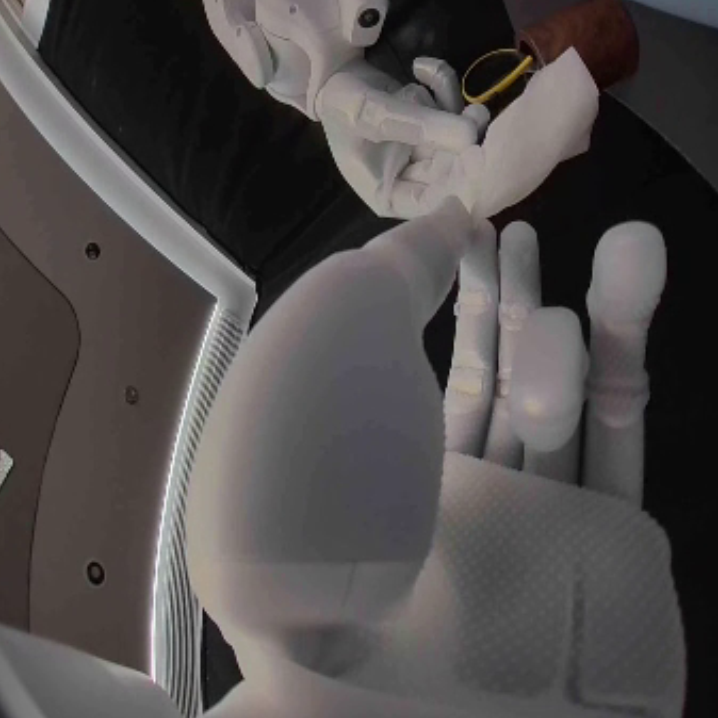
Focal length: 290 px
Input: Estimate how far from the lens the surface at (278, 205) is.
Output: It's about 136.8 centimetres away.
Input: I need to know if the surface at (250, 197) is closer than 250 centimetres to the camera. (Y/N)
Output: Y
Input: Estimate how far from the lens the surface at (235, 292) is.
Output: It's 158.2 centimetres away.
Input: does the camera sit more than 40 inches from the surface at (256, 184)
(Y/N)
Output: Y
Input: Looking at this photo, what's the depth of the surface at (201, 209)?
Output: Close to 138.4 centimetres.
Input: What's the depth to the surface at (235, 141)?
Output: Somewhere near 111.2 centimetres.
